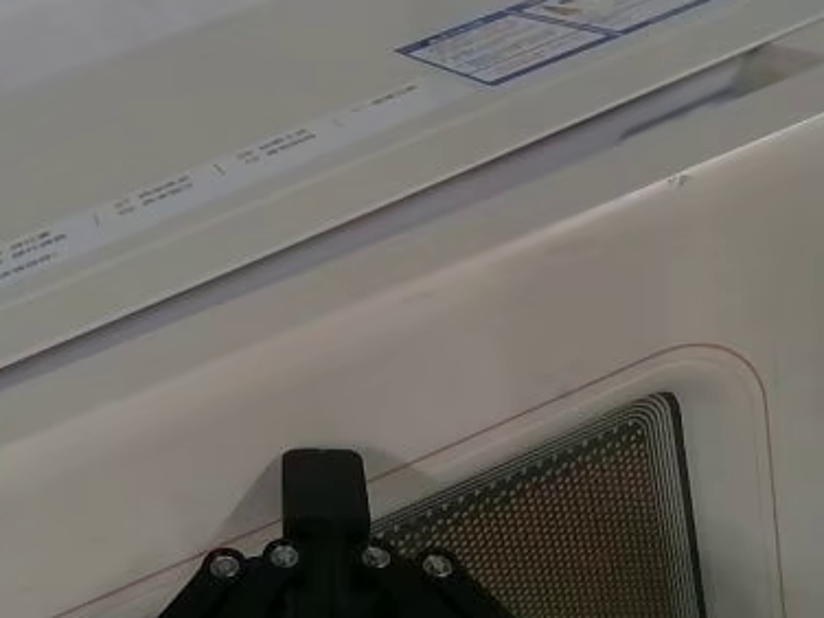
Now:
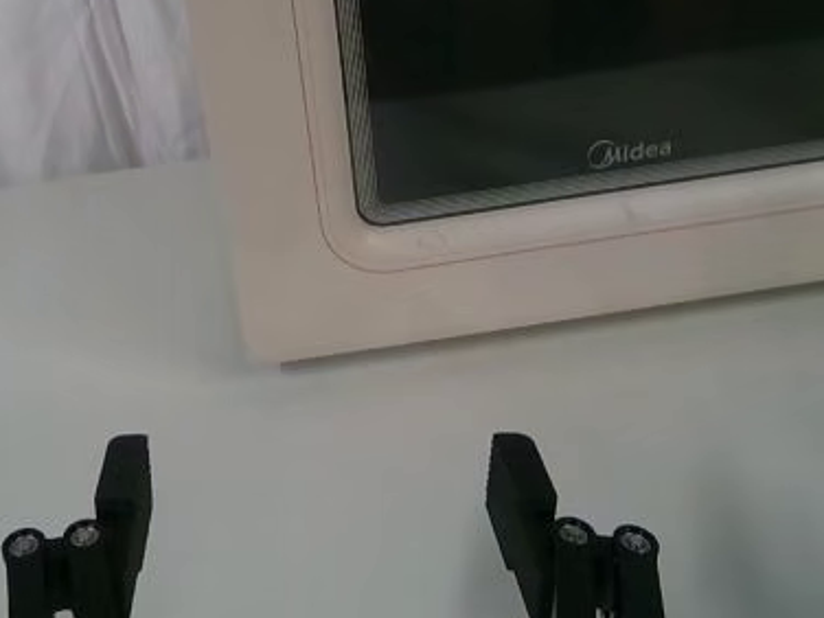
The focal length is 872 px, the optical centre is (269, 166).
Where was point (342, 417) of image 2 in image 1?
out of view
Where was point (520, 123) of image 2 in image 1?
out of view
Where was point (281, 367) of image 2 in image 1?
out of view
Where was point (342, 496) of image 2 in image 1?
out of view
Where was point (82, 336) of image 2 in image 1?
out of view
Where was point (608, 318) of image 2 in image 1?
out of view
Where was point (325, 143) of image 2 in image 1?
out of view
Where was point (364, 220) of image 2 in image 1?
out of view
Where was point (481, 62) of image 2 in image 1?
out of view
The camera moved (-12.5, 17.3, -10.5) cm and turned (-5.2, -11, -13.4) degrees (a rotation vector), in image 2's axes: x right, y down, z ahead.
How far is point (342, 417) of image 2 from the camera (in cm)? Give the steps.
In image 1: out of view, so can't triangulate
Estimated depth: about 36.9 cm
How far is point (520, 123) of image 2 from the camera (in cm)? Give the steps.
In image 1: out of view, so can't triangulate
Estimated depth: about 34.5 cm
